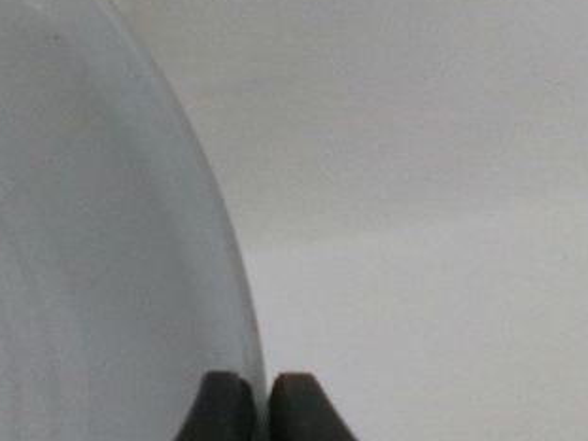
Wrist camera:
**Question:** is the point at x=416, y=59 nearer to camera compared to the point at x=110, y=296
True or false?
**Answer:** false

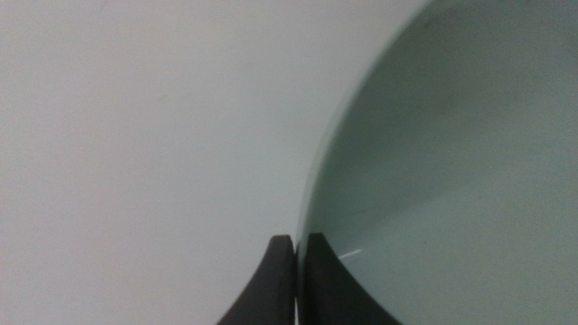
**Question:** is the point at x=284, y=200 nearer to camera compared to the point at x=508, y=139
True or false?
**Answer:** false

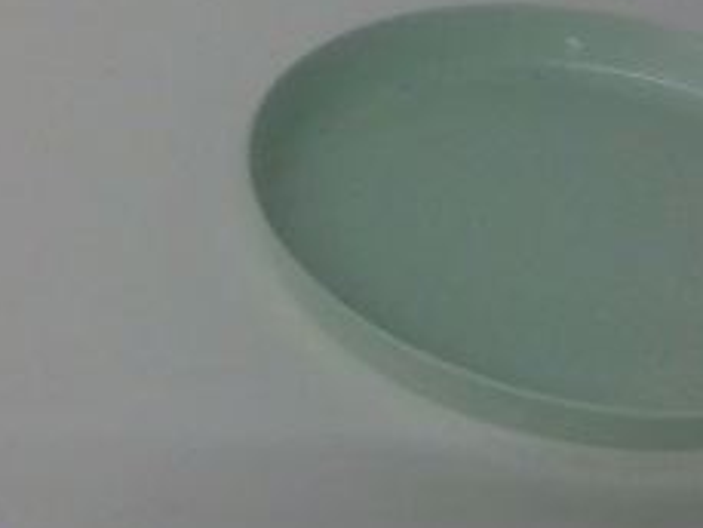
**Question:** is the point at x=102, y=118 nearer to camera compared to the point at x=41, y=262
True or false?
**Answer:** false

